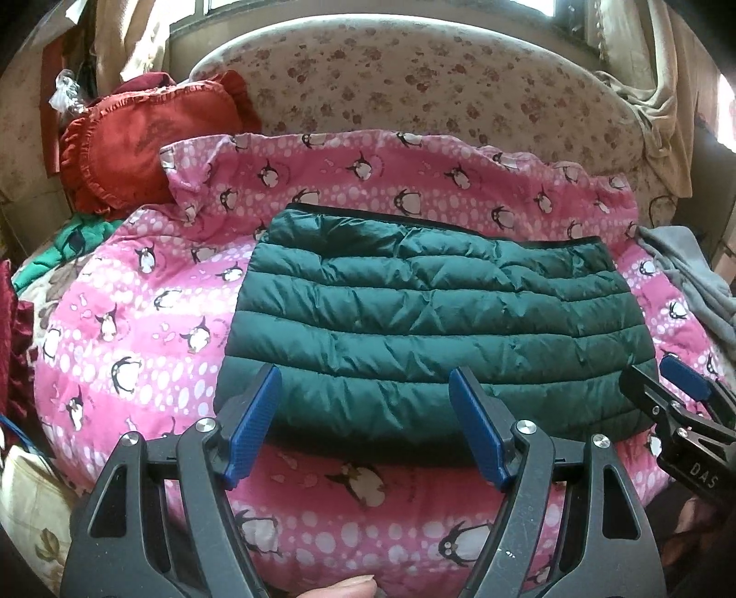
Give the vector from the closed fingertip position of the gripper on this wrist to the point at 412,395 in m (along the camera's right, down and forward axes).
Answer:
(0.032, 0.027, 0.046)

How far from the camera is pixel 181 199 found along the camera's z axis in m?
0.41

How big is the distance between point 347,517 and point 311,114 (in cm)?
65.3

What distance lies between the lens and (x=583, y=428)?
0.17 metres

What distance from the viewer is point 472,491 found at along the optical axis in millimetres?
192

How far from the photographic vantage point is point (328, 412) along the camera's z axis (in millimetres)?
171

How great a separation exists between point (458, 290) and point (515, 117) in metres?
0.51

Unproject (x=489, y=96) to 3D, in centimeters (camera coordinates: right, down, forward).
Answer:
(26.3, -43.0, 43.8)

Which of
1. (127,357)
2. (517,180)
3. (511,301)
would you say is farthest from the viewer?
(517,180)

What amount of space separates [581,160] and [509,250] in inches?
19.73

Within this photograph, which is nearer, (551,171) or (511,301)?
(511,301)

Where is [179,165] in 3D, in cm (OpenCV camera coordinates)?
(-33.8, -24.8, 39.6)

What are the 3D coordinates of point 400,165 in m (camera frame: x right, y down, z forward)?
(0.067, -0.254, 0.486)

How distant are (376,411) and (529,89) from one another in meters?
0.69

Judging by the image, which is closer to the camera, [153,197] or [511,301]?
[511,301]

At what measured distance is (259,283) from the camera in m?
0.23

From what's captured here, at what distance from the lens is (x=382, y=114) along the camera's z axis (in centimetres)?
48.3

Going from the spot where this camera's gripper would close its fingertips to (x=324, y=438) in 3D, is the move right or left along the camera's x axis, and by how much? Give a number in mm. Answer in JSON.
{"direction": "left", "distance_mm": 26}

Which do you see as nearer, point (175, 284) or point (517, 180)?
point (175, 284)

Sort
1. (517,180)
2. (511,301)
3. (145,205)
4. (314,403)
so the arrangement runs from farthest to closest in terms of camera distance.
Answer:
(517,180), (145,205), (511,301), (314,403)

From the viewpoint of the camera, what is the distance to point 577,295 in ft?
0.81

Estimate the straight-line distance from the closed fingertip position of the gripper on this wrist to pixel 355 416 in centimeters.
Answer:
5.6

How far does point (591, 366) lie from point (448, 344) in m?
0.15

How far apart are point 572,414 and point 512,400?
0.222ft

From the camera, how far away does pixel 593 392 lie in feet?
0.59

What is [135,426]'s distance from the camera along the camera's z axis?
0.683 ft

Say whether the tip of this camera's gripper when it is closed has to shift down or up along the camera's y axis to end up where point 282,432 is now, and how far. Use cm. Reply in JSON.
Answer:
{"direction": "down", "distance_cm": 5.5}
